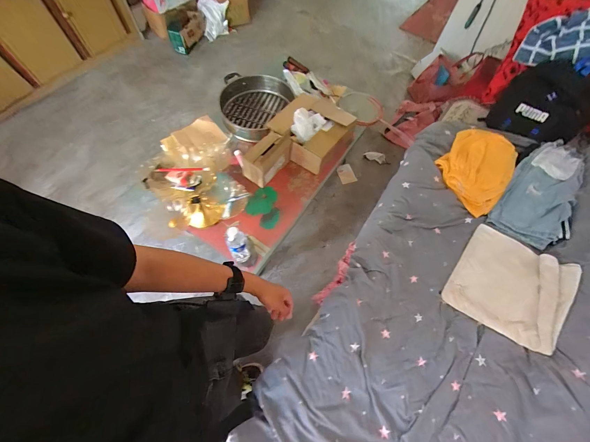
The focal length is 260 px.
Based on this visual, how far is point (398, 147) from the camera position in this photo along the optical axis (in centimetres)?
180.3

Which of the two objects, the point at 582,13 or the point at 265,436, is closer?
the point at 265,436

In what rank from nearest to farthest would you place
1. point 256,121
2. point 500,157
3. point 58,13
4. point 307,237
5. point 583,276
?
point 583,276
point 500,157
point 256,121
point 307,237
point 58,13

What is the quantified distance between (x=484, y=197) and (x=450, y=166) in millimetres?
182

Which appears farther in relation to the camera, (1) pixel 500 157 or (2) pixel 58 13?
(2) pixel 58 13

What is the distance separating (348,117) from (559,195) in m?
0.88

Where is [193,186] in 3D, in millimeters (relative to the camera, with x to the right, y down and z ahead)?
(-331, -112, 862)

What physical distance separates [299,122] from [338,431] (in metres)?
1.07

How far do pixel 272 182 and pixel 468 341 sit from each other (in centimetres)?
105.7

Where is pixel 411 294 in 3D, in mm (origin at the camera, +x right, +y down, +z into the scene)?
(412, 260, 932)

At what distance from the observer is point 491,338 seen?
0.86 m

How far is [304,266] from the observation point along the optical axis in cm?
150.5

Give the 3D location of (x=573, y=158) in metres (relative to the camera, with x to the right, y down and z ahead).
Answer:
(1.149, -0.258, 1.091)

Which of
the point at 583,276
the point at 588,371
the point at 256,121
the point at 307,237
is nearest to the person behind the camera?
the point at 588,371

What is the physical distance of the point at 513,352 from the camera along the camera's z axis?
83.2 cm

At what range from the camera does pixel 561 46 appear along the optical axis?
3.731 feet

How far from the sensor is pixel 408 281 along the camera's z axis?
0.95 m

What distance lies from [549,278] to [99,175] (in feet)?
7.66

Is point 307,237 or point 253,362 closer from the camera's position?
point 253,362

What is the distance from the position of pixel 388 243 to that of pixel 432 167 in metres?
0.41

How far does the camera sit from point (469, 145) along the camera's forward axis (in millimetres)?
1141

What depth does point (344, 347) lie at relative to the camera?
816 mm

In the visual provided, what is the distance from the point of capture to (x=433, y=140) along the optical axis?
119.2cm
